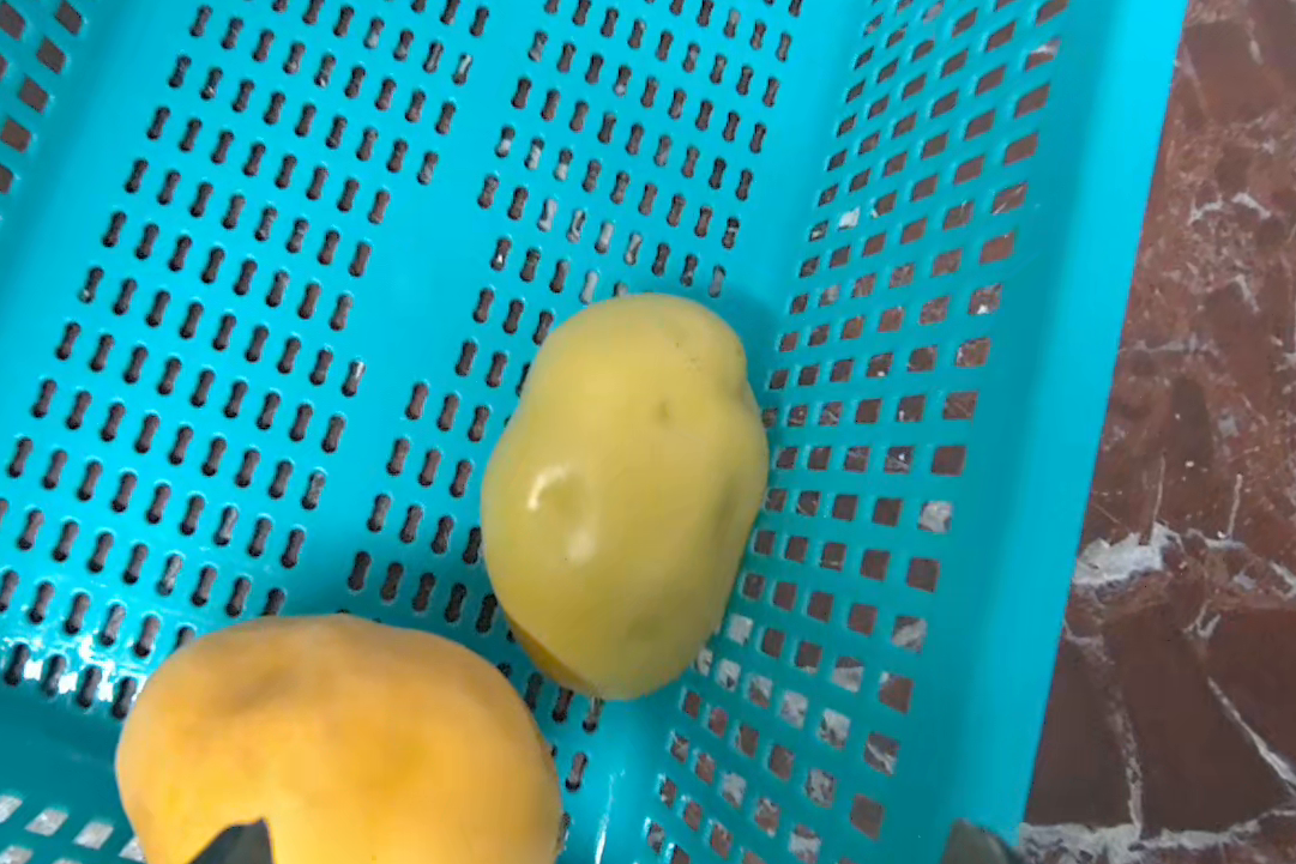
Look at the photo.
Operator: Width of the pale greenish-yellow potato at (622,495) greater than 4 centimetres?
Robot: Yes
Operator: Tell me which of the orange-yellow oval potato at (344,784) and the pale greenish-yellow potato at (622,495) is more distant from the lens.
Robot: pale greenish-yellow potato
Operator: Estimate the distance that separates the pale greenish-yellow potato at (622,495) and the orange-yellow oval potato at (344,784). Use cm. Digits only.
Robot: 7.6
